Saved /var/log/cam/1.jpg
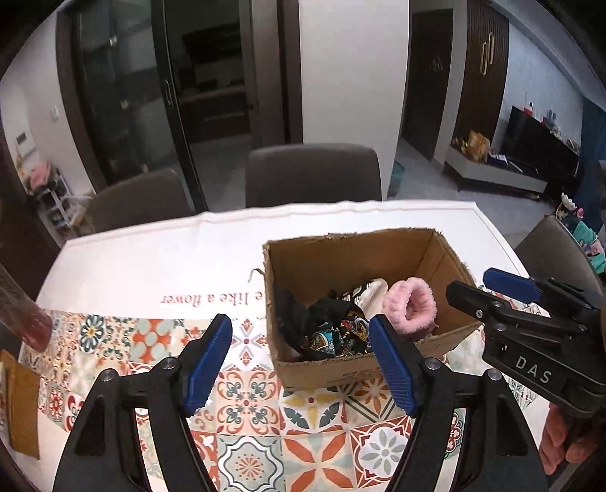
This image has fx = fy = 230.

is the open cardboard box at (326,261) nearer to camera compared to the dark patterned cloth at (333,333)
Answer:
No
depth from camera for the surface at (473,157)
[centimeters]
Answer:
Its depth is about 169.0 cm.
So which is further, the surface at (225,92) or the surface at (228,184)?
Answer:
I think the surface at (225,92).
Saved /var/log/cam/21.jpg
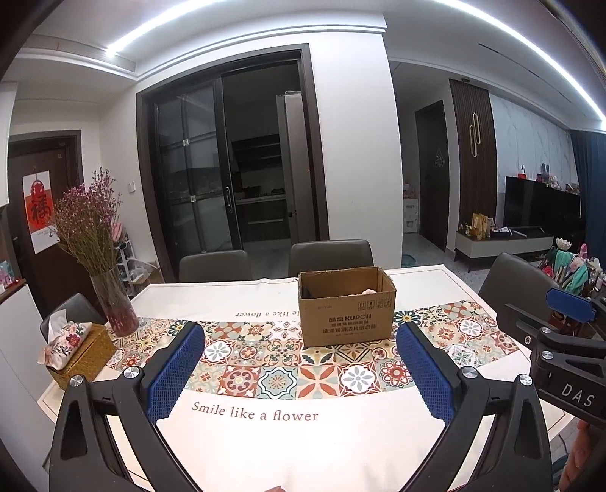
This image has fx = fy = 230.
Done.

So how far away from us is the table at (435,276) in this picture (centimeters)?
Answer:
It's roughly 83.0 cm from the lens.
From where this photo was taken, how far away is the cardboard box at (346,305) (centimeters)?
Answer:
The camera is 52.1 cm from the cardboard box at (346,305).
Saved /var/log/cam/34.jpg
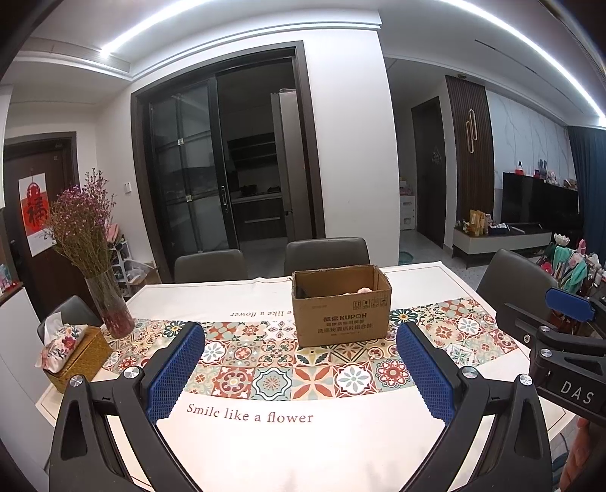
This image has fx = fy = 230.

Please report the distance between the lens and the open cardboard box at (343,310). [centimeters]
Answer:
Its depth is about 51.9 cm.
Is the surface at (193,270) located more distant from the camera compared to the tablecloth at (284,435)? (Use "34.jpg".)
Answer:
Yes
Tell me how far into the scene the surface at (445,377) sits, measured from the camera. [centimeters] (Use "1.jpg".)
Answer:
It's roughly 6.7 cm from the lens.
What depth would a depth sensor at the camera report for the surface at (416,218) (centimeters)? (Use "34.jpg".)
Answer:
It's roughly 359.7 cm from the lens.
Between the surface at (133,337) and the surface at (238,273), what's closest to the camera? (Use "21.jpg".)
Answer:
The closer one is the surface at (133,337).
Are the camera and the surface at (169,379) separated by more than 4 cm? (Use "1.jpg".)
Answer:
Yes
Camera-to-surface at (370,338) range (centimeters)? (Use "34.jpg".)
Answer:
Roughly 55.3 cm from the viewpoint.
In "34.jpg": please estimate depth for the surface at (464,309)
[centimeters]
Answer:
Looks like 58.8 cm.
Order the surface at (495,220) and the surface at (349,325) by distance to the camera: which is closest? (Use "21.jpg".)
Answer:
The surface at (349,325) sits closer.
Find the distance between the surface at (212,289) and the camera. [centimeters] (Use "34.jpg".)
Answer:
It's 92.2 cm away.
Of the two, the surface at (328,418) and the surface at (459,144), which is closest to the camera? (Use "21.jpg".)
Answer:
Closer: the surface at (328,418)
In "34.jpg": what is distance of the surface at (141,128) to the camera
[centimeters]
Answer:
Around 147.0 cm.
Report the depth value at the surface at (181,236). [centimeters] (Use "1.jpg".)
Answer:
Its depth is about 51.1 cm.
